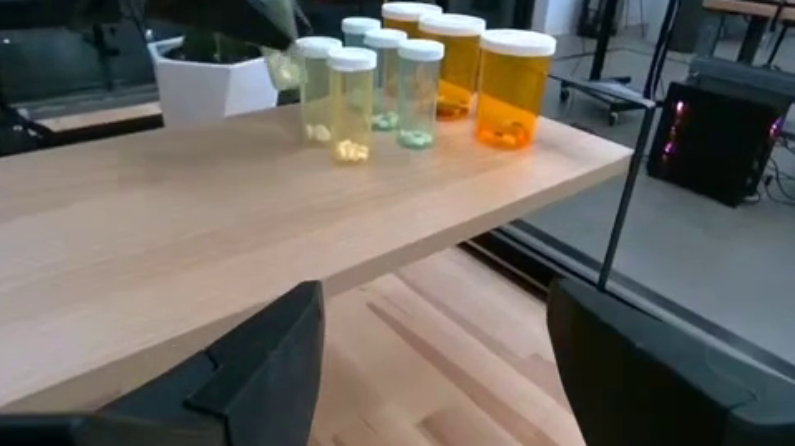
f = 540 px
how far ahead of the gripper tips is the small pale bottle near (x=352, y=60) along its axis 19.0 centimeters
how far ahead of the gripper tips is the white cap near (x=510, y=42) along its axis 23.2 centimeters
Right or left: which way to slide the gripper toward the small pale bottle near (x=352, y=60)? left
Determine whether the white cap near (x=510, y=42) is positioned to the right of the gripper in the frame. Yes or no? yes
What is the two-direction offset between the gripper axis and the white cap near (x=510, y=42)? right by 5.6 centimeters, then up by 3.7 centimeters
